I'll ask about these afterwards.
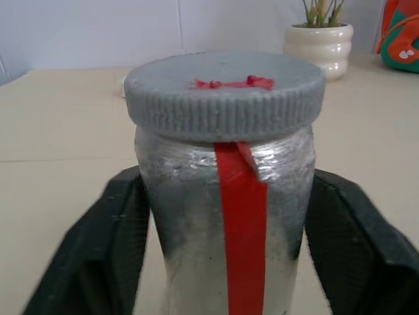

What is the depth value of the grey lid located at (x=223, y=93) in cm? 5.8 cm
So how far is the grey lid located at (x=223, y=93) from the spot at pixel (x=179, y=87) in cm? 1.0 cm
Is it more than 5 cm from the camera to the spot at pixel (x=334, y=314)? Yes
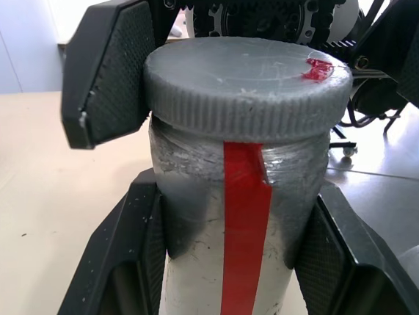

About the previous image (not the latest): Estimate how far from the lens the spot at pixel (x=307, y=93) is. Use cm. 6.1 cm
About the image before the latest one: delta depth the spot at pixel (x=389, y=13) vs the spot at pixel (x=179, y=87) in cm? 44.6 cm
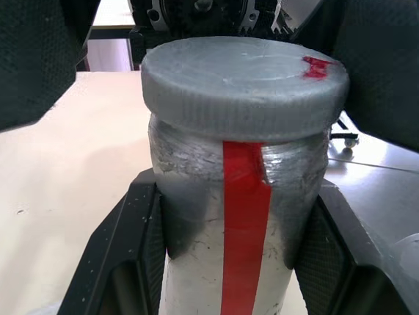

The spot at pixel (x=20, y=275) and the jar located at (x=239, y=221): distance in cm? 24.5 cm
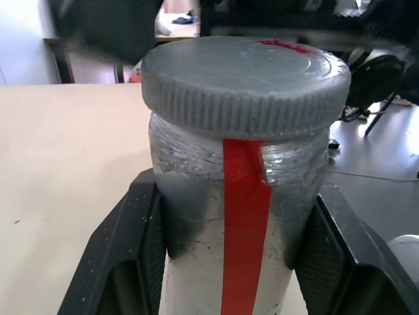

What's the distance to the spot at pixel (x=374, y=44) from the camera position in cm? 10.4 cm
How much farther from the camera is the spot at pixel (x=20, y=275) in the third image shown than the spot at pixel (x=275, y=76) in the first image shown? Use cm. 16.3 cm
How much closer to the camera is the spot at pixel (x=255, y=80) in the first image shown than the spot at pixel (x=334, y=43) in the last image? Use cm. 4.5 cm
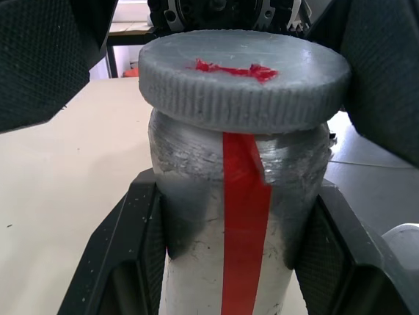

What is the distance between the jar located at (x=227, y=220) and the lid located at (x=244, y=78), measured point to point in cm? 3.1 cm
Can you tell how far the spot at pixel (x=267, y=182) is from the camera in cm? 6.0 cm
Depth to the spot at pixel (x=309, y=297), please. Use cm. 7.5 cm
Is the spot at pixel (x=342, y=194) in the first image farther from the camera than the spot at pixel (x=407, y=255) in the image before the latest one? No
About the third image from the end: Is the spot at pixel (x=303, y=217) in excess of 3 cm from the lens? Yes
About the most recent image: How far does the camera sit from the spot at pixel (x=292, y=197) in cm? 6.3 cm
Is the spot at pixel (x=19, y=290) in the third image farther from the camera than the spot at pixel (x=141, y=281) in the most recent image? Yes
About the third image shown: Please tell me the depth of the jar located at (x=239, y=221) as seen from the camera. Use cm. 6.3 cm
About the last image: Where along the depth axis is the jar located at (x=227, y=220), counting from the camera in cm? 6.4 cm
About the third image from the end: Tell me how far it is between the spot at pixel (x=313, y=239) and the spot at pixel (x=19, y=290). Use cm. 24.0 cm
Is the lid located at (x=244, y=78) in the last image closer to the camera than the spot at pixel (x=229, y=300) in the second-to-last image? Yes
